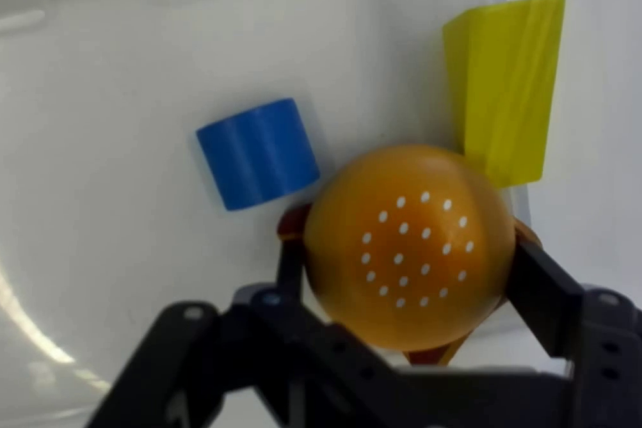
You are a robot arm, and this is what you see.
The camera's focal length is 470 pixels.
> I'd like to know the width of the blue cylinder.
approx. 33 millimetres
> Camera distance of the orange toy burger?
approx. 142 millimetres
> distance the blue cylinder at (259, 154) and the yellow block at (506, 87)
approx. 78 millimetres
